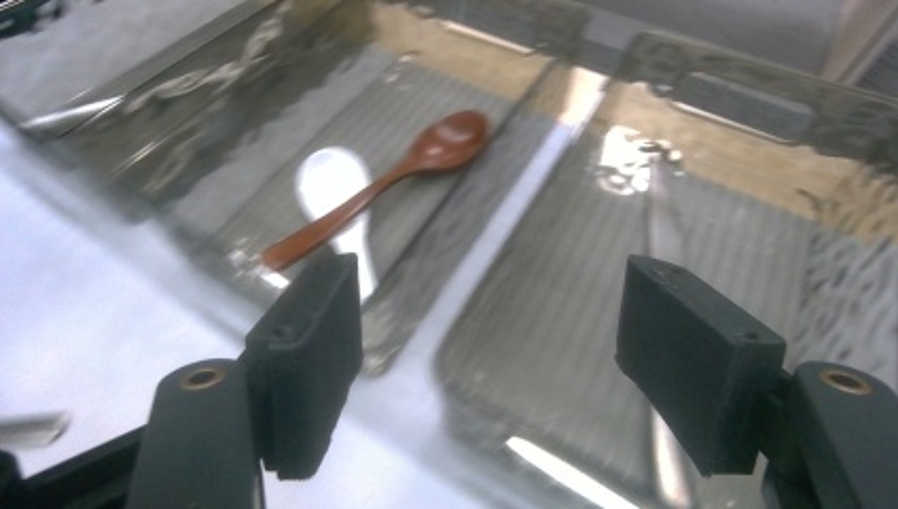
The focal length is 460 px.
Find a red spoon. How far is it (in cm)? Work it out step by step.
Pixel: (447, 143)
Endpoints: (261, 256), (486, 121)
Size in the image = √((486 - 261)² + (256 - 121)²) = 262 px
Physical size ≈ 17.3 cm
Distance from the camera = focal length · physical size / size in the image = 460 · 17.3 / 262 = 30.4 cm
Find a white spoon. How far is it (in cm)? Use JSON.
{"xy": [337, 191], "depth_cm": 29.1}
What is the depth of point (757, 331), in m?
0.069
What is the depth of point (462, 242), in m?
0.265
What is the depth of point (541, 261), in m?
0.282
